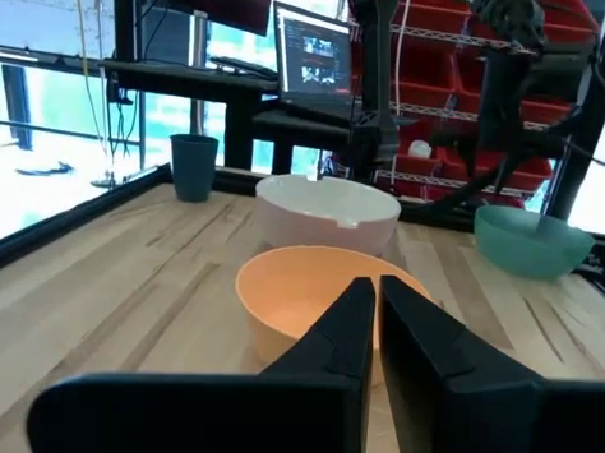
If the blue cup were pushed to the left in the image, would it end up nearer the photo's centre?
No
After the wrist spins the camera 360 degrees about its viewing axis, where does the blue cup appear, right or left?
Left
